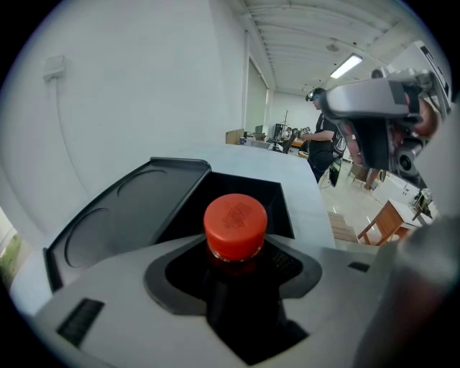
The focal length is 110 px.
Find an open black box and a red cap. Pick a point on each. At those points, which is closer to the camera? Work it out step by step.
Open black box: at (249, 191), depth ≈ 18.8 cm
Red cap: at (236, 226), depth ≈ 7.0 cm
Comparison: 7.0 < 18.8
Closer to the camera: red cap
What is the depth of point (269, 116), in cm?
423.8
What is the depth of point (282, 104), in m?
3.826
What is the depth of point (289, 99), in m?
3.600
